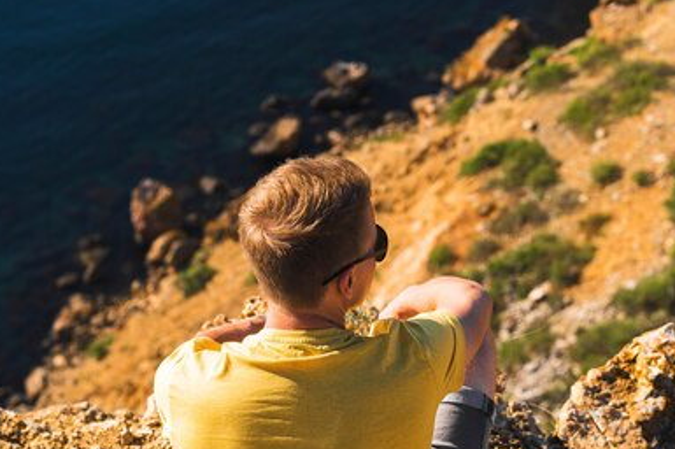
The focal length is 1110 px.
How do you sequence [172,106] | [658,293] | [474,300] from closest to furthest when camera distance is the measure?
[474,300] < [658,293] < [172,106]

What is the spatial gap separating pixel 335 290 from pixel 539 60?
27.9m

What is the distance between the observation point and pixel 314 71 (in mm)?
33763

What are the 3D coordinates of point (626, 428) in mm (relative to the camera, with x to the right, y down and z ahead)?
(1922, 1358, 7351)

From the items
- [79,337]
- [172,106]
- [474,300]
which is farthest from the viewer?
[172,106]

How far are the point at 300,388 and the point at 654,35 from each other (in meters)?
25.3

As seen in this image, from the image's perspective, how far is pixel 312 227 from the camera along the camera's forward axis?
3954mm

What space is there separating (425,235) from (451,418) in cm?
1759

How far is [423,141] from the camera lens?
92.6 ft

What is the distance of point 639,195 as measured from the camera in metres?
20.8

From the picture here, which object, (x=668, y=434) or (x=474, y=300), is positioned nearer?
(x=474, y=300)

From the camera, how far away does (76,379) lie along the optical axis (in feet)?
81.0

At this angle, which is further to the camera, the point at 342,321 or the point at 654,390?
the point at 654,390

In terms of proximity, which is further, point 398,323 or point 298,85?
point 298,85

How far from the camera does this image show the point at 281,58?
34367mm

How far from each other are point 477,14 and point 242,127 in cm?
898

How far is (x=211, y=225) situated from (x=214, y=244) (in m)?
0.80

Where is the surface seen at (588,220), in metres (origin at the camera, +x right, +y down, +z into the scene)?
(4.71, -0.08, 20.69)

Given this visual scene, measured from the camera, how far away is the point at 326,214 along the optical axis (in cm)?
398

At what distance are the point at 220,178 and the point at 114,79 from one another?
6.46m

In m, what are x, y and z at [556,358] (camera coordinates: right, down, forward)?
(3.45, 2.11, 17.45)

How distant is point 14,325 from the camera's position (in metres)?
26.8

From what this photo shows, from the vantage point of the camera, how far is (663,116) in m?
23.0
